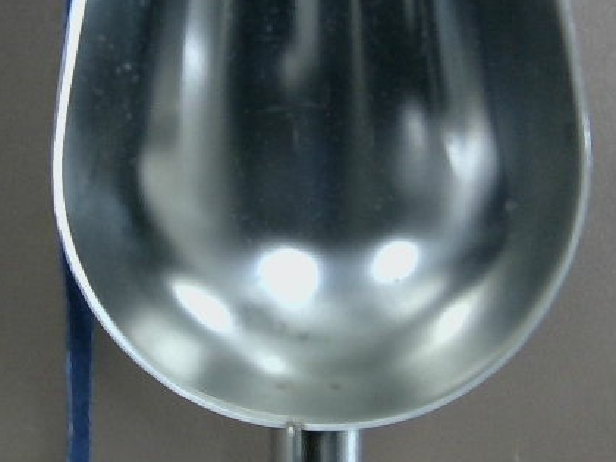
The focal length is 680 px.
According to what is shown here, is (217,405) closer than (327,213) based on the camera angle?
Yes

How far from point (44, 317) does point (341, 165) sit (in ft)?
0.287

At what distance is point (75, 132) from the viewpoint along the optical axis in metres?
0.145

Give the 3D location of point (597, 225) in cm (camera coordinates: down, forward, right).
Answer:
(-0.2, 19.1, 7.9)

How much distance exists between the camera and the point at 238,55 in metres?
0.159

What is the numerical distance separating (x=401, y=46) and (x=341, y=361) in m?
0.076

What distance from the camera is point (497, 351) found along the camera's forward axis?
0.505 ft

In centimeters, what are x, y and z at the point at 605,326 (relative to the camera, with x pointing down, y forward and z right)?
(2.7, 19.6, 8.2)

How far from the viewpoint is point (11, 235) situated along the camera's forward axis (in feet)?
0.561

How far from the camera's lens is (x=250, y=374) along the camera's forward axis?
14.1 cm

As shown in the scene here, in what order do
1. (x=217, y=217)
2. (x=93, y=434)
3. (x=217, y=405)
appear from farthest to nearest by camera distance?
(x=93, y=434), (x=217, y=217), (x=217, y=405)

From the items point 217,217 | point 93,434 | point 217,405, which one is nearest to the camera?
point 217,405

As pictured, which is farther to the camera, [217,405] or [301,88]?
[301,88]

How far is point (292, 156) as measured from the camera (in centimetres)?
16.1

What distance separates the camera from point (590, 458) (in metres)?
0.201

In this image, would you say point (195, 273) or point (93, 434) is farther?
point (93, 434)

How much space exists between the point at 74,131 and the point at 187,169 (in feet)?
0.086

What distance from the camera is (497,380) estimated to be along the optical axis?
0.636 ft

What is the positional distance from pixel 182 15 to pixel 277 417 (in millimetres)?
92

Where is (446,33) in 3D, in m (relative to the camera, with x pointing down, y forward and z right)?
(-0.047, 0.164, 0.033)

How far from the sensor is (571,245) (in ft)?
0.562

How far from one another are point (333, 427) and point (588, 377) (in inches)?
3.99

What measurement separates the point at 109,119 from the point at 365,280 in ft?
0.225
